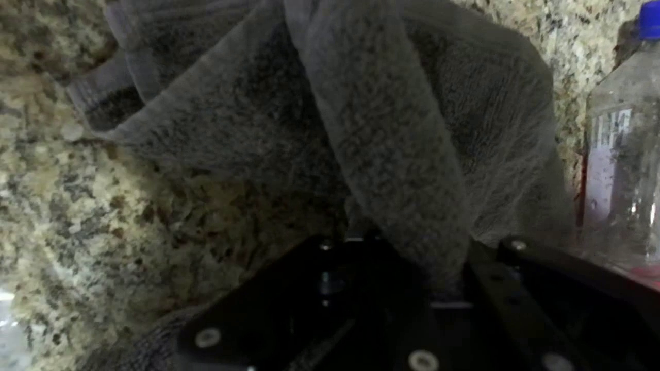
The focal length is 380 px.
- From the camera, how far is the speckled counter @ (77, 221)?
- 193 mm
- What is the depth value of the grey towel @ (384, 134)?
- 104 mm
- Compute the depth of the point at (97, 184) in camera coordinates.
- 191 mm
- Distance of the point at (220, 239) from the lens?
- 220 mm
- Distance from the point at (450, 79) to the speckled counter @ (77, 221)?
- 192 mm
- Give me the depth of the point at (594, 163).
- 275 mm
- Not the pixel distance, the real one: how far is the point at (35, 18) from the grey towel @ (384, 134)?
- 166 mm
